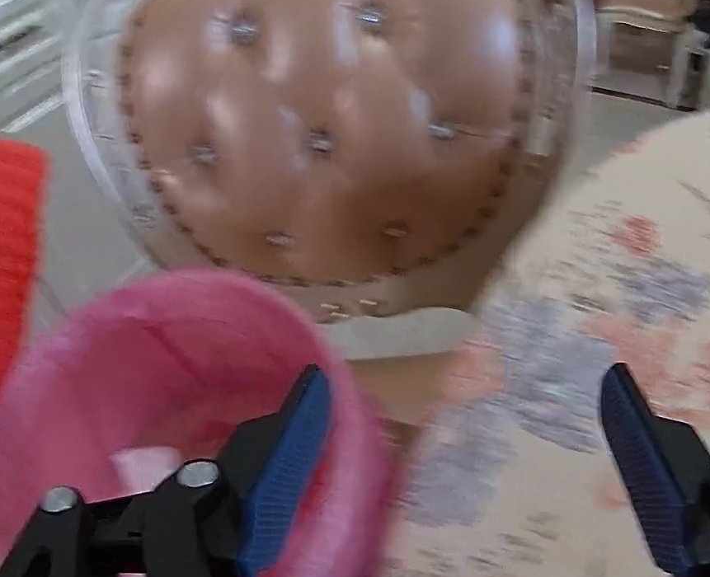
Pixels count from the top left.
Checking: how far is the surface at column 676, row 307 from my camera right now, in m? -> 0.283 m
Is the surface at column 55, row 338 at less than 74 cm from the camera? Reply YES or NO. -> YES
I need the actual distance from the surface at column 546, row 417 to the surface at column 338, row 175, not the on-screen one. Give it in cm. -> 32.6 cm
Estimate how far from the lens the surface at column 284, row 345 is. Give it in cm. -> 30.9 cm
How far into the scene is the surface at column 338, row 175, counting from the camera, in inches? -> 19.5 in
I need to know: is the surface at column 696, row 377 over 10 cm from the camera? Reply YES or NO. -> YES
